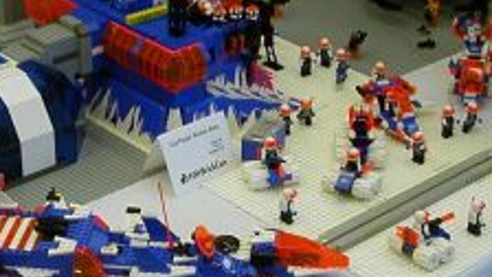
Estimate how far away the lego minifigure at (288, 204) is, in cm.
137.2
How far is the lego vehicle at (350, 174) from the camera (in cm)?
144.7
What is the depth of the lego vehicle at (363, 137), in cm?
150.4
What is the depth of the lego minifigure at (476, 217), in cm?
137.4
